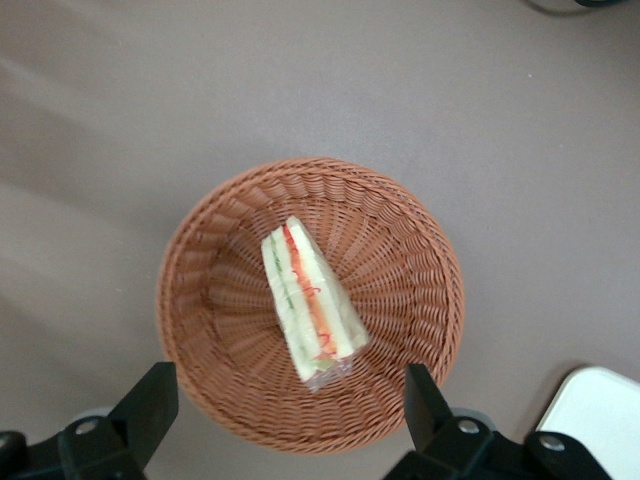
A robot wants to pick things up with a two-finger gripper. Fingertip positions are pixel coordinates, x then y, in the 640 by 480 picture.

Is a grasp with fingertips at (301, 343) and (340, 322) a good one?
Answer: No

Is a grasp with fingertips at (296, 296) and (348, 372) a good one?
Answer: No

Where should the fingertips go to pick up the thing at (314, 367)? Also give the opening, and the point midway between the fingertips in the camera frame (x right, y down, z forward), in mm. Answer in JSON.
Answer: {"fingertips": [[271, 335], [360, 306]], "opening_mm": 79, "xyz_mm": [-6, 63, 324]}

